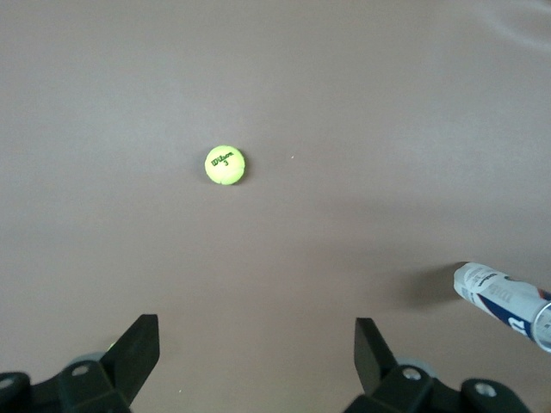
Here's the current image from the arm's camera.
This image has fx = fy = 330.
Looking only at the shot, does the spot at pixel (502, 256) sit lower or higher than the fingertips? The spot at pixel (502, 256) is higher in the shot.
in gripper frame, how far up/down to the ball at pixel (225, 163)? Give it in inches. You'd move 4.1 in up.
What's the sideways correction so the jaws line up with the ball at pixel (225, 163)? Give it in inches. That's 3.2 in to the left.
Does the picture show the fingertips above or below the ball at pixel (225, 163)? In the picture, the fingertips are below the ball at pixel (225, 163).
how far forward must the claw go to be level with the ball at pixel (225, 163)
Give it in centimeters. 41.5 cm forward.
